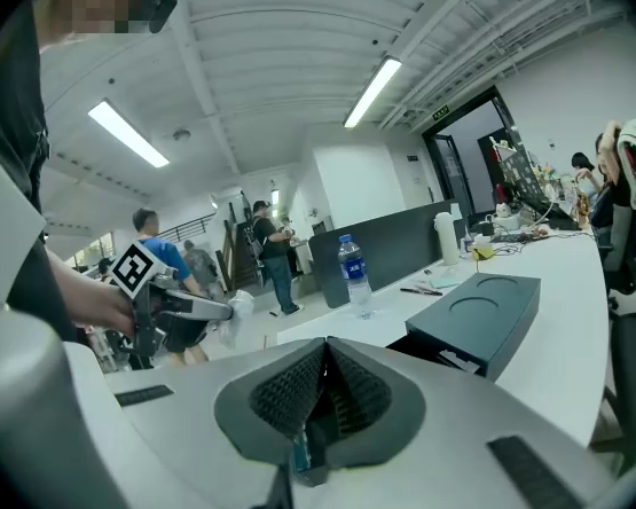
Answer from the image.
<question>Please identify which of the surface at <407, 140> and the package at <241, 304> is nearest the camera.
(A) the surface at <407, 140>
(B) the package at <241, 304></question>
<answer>B</answer>
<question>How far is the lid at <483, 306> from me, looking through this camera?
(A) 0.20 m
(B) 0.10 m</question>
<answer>A</answer>
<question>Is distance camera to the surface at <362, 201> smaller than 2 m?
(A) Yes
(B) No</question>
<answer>B</answer>
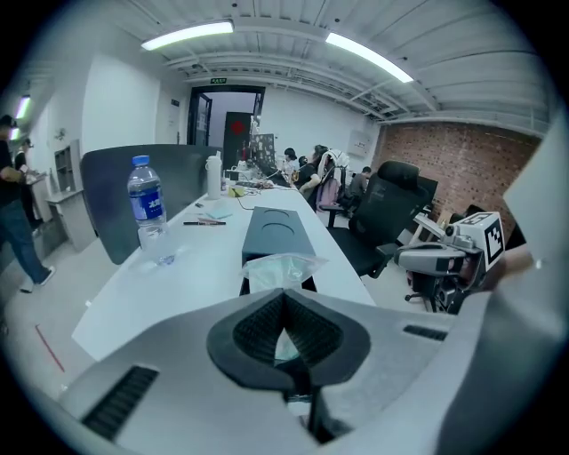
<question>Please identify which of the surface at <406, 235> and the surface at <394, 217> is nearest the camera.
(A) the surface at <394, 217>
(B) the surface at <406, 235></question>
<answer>A</answer>
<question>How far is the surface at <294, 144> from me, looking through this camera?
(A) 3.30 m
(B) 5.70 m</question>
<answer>A</answer>
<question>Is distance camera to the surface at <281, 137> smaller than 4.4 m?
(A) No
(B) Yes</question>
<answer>B</answer>
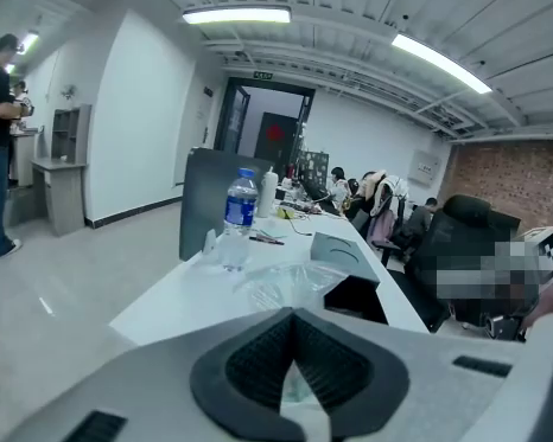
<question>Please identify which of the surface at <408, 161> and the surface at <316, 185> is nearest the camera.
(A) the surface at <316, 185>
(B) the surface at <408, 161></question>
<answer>A</answer>
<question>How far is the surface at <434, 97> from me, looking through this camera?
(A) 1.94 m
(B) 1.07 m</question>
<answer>A</answer>
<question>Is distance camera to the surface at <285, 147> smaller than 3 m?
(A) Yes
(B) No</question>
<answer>B</answer>
